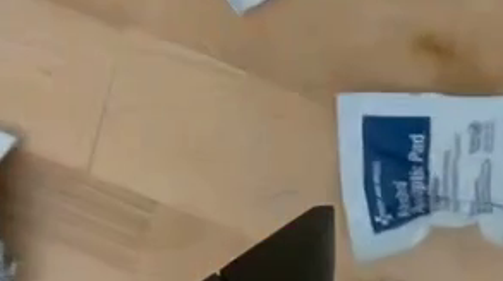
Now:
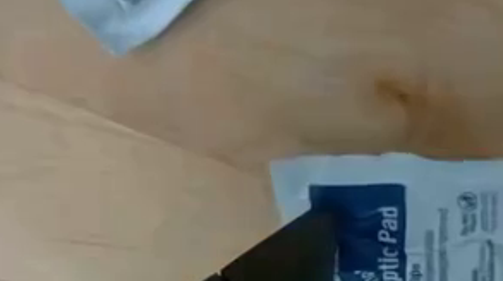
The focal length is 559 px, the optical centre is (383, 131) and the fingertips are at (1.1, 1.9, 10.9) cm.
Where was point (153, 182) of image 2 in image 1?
[249, 110]
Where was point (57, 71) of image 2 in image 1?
[188, 24]
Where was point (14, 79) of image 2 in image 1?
[154, 31]
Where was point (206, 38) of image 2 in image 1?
[300, 3]
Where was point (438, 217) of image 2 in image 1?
[454, 140]
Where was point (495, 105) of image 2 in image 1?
[499, 55]
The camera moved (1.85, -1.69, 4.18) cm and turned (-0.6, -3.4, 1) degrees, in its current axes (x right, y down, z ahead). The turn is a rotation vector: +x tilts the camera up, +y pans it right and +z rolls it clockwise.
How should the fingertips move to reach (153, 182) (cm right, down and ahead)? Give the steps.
Same point in image 1: (249, 110)
Lens distortion: small
Without the rotation = (249, 110) rotated by (0.6, 3.4, -1) degrees = (283, 106)
Shift in x = 283 - 153 = 130 px
Pixels from centre = 283 - 383 = -100 px
Depth = (focal length * move right - pixels from centre * move ahead) / shift = (559 * 1.85 - (-100) * 4.18) / 130 = (1034.15 - (-418)) / 130 = 1452.15 / 130 = 11.2 cm
Right of the camera = (x - centre x) * depth / focal length = (153 - 383) * 11.2 / 559 = -4.6 cm
Down from the camera = (y - centre y) * depth / focal length = (182 - 131) * 11.2 / 559 = 1.0 cm
From the fingertips = (right, down, depth) - fingertips = (-4.6, 1.0, 11.2) - (1.1, 1.9, 10.9) = (-5.7, -0.9, 0.3) cm
Would closing now pinch that exact spot? no
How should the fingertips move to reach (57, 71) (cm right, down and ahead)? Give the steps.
Same point in image 1: (188, 24)
Lens distortion: small
Without the rotation = (188, 24) rotated by (0.6, 3.4, -1) degrees = (222, 23)
Shift in x = 222 - 57 = 165 px
Pixels from centre = 222 - 383 = -161 px
Depth = (focal length * move right - pixels from centre * move ahead) / shift = (559 * 1.85 - (-161) * 4.18) / 165 = (1034.15 - (-672.98)) / 165 = 1707.13 / 165 = 10.3 cm
Right of the camera = (x - centre x) * depth / focal length = (57 - 383) * 10.3 / 559 = -6.0 cm
Down from the camera = (y - centre y) * depth / focal length = (71 - 131) * 10.3 / 559 = -1.1 cm
From the fingertips = (right, down, depth) - fingertips = (-6.0, -1.1, 10.3) - (1.1, 1.9, 10.9) = (-7.1, -3.0, -0.6) cm
Would closing now pinch that exact spot? no
